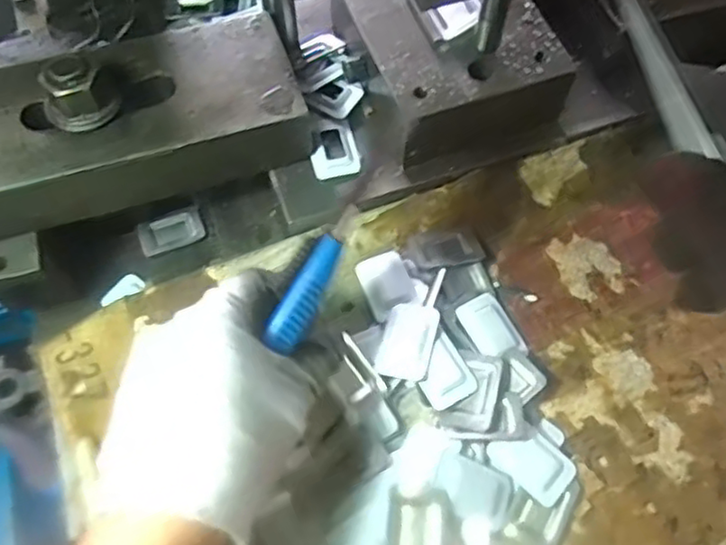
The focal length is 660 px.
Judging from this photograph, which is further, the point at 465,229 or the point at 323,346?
the point at 465,229

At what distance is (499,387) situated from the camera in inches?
13.09

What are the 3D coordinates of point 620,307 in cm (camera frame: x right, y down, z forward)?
(14.3, 1.9, 36.5)

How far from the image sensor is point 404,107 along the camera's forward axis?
0.345 metres

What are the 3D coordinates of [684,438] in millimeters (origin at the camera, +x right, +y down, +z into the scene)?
(164, 85, 336)

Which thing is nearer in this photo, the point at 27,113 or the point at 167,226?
the point at 27,113

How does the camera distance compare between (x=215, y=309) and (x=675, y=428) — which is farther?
(x=675, y=428)

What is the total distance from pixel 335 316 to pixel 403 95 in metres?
0.124

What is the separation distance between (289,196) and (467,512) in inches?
7.46

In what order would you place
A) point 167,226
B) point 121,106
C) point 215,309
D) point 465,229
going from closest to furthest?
point 215,309, point 121,106, point 465,229, point 167,226

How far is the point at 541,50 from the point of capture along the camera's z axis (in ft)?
1.179

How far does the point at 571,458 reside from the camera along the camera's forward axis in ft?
1.061

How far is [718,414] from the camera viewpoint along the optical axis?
13.37 inches

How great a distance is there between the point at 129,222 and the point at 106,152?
0.094 m

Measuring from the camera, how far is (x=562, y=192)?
0.394 metres

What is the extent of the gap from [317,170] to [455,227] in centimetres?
8.6

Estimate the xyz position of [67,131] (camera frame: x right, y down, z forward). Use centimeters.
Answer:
(-14.9, -7.1, 33.3)

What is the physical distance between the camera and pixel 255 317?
28.4 centimetres

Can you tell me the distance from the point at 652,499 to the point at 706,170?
0.161m

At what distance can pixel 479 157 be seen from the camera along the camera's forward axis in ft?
1.254

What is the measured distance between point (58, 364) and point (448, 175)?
0.763 ft

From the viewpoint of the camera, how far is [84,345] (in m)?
0.345

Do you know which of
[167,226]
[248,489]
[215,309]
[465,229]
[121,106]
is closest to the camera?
[248,489]
